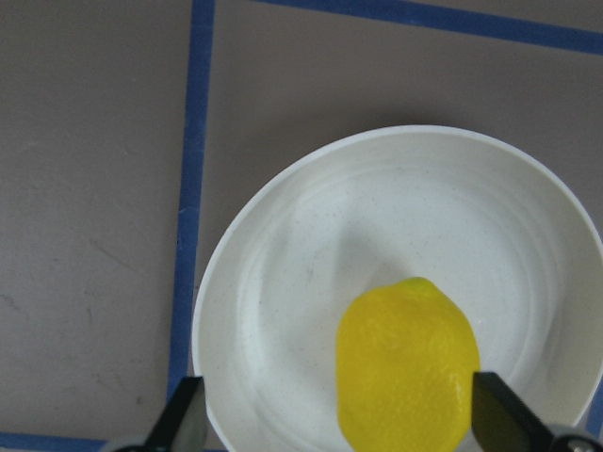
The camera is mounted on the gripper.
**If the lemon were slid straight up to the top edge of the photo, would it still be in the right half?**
yes

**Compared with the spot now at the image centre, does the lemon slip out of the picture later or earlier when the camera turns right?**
later

